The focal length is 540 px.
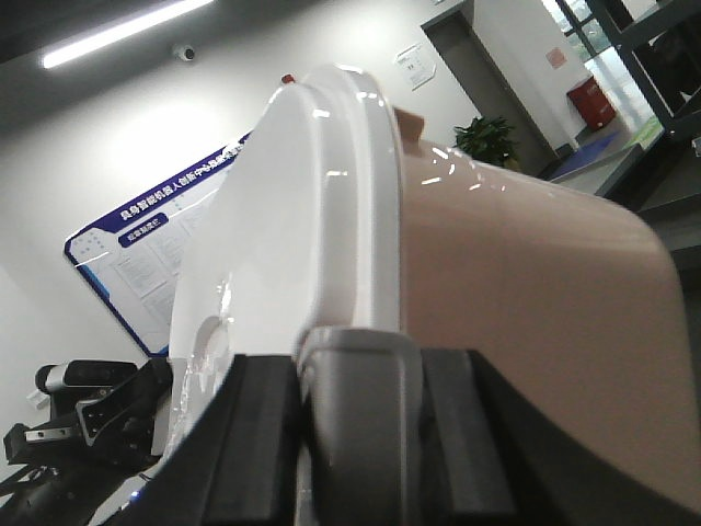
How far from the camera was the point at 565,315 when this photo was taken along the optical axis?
0.595 feet

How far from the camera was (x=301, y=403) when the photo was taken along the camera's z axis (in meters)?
0.10

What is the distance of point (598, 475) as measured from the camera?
0.240ft

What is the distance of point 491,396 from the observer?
9.3 centimetres

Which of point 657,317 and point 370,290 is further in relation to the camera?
point 657,317

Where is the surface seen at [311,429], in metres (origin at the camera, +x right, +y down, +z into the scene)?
(-0.007, 0.033, 0.097)

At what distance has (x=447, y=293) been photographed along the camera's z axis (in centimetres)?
15.3

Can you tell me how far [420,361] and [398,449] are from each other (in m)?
0.02

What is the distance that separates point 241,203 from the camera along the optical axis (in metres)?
0.22

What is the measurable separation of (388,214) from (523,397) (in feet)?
0.19

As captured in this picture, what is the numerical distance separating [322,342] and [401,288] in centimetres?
4.0

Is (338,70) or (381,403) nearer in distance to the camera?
(381,403)

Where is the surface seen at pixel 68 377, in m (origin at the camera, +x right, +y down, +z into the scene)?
(-0.238, 0.112, 0.460)

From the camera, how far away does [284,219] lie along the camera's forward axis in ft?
0.54

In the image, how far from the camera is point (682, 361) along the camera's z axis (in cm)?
20.9

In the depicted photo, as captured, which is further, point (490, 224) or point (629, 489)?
point (490, 224)

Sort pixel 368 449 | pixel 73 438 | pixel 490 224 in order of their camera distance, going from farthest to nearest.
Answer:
pixel 73 438, pixel 490 224, pixel 368 449

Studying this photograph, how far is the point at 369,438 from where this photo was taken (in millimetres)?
94

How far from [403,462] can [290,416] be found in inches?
0.82

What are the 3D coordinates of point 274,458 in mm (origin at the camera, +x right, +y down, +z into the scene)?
(-11, 31, 78)

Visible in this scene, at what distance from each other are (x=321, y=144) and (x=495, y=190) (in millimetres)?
68

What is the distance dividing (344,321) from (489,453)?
0.170ft

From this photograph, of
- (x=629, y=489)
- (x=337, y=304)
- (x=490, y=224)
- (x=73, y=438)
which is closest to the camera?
(x=629, y=489)
